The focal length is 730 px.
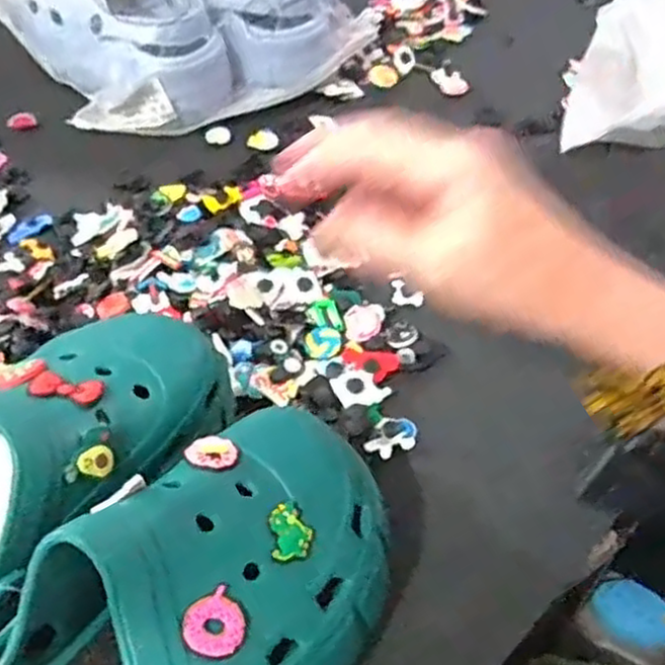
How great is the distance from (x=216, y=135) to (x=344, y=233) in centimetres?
41.6

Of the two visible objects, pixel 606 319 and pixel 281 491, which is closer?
pixel 606 319

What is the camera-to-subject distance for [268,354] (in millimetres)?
486

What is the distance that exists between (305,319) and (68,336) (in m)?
0.172

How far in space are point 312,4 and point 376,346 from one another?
368 mm

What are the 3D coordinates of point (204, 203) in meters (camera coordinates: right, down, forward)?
(-0.104, -0.103, 0.614)

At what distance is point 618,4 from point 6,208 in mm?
636

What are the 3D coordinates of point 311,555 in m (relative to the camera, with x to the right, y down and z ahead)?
(-0.010, 0.103, 0.327)

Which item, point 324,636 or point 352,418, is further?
point 352,418

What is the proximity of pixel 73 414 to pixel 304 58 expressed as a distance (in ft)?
1.651

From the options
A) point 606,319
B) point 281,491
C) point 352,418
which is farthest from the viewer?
point 352,418

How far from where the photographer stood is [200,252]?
568 mm

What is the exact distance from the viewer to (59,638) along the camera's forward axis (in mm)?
306

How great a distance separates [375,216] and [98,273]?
309 millimetres

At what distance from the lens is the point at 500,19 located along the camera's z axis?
0.881 meters

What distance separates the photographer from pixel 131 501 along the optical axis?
312 millimetres

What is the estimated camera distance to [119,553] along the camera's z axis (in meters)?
0.295

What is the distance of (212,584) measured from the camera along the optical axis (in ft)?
1.003

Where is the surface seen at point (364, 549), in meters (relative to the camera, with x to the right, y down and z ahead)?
(0.016, 0.106, 0.347)

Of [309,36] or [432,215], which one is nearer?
[432,215]

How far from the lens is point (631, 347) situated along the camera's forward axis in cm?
29.3

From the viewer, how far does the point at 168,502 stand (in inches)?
12.48

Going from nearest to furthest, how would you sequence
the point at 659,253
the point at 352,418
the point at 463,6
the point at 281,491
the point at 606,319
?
1. the point at 606,319
2. the point at 281,491
3. the point at 352,418
4. the point at 659,253
5. the point at 463,6
